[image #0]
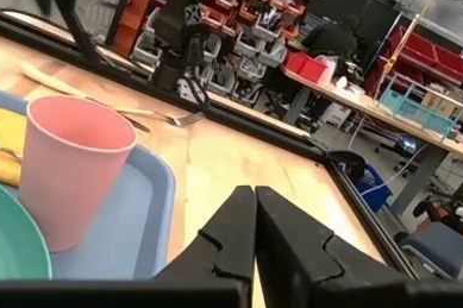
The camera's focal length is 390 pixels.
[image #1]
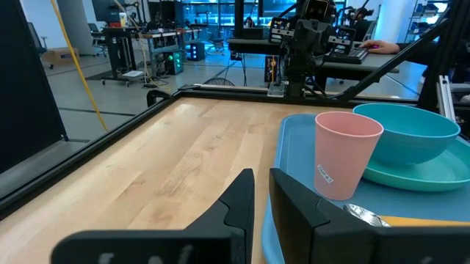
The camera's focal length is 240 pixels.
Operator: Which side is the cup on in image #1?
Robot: right
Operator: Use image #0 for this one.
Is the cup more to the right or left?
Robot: left
